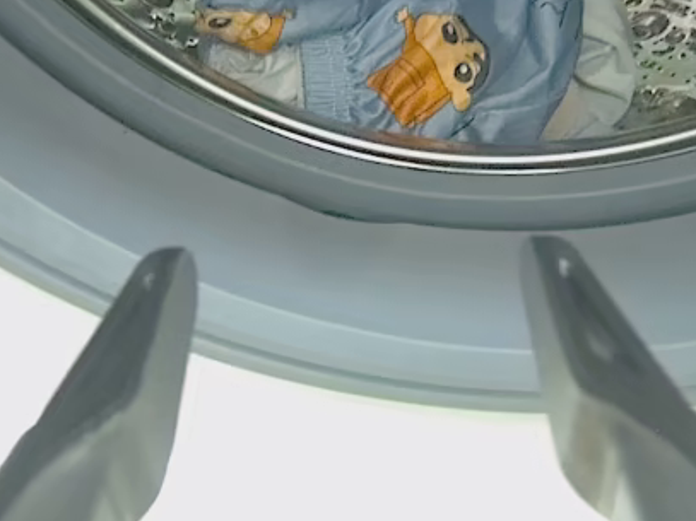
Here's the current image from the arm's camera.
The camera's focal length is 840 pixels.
Please report the distance between the lens and the surface at (471,159). In inches, please. Return JSON.
Answer:
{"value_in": 10.8}
I want to know how far the surface at (563,24) is from the camera. In inches, please. Return JSON.
Answer:
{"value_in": 13.0}
Give me the range from the camera to the surface at (188,195). In inches, please. Return JSON.
Answer:
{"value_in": 8.7}
What's the distance to the surface at (62,308) from the camera position? In inches, please. Return JSON.
Answer:
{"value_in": 8.5}
I'm checking: the surface at (469,349) further than 10 in from the camera? Return JSON.
Answer:
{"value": false}
What's the distance between the surface at (563,24) and the surface at (469,349)? In inches, please. Return JSON.
Answer:
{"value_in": 6.9}
Estimate the distance from the camera to the surface at (135,159). In inches, please. Return JSON.
Answer:
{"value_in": 8.5}
